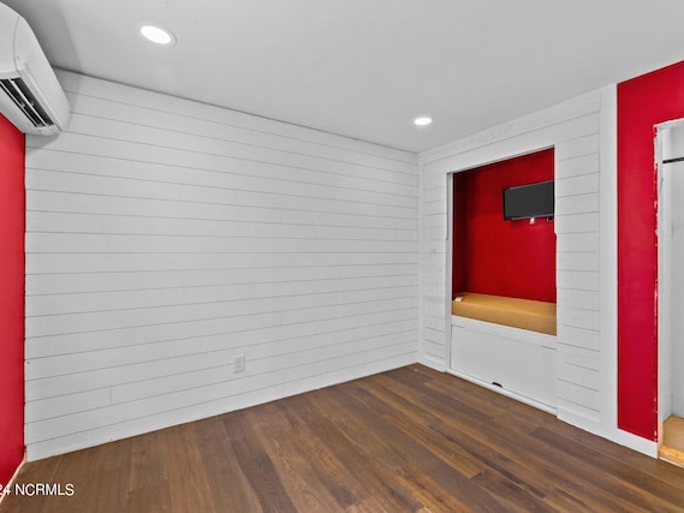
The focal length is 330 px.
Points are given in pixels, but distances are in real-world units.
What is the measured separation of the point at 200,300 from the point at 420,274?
2.44m

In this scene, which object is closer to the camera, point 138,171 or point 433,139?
point 138,171

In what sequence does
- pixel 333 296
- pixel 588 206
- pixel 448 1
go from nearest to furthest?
pixel 448 1 < pixel 588 206 < pixel 333 296

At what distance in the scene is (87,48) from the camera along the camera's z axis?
1975 millimetres

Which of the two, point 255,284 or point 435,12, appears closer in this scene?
point 435,12

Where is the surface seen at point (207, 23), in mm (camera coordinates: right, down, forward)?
(-702, -1222, 1751)

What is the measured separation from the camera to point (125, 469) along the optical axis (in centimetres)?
204

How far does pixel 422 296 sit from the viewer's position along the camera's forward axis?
3.92 metres

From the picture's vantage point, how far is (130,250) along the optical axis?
94.9 inches

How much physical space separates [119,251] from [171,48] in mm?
1376

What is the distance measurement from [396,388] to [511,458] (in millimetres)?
1237

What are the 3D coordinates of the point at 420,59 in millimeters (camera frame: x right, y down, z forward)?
(489, -1223, 2036)

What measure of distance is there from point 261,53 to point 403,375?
3148 mm

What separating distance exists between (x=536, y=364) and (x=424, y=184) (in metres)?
2.20

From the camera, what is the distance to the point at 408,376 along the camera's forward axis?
3.49 meters

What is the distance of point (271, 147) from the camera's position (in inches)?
117

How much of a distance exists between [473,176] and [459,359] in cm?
219

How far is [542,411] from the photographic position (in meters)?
2.70

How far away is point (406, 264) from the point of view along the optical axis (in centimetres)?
386

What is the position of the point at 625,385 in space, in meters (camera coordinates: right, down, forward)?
(1.95, 0.88, 2.21)

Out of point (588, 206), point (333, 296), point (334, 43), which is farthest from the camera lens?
point (333, 296)

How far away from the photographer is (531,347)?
2864mm

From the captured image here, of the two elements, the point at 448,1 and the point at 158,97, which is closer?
the point at 448,1
